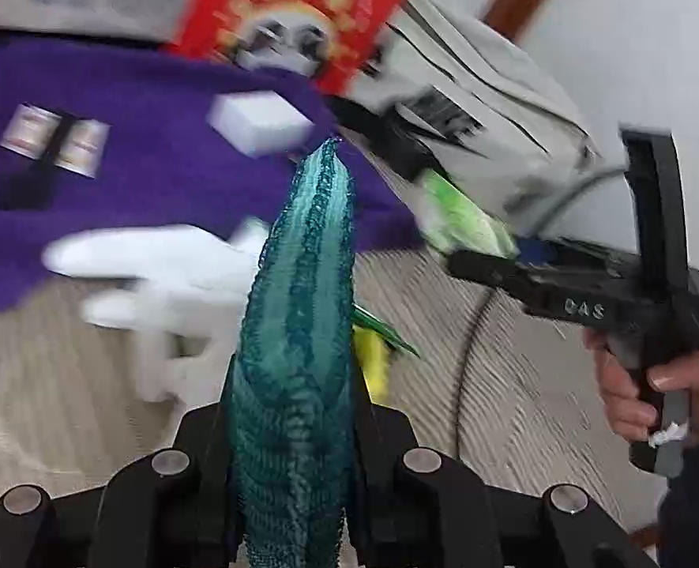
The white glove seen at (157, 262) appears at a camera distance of twenty-two centimetres.
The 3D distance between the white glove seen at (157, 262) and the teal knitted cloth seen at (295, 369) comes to eighteen centimetres.
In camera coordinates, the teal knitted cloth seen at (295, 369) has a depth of six centimetres.
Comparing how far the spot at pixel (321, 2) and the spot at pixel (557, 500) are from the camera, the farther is the spot at pixel (321, 2).
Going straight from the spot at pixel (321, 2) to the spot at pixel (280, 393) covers forty-eight centimetres.
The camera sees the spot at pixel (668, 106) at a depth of sixty centimetres.
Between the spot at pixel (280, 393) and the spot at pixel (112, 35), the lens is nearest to the spot at pixel (280, 393).
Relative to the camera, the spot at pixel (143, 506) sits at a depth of six centimetres.
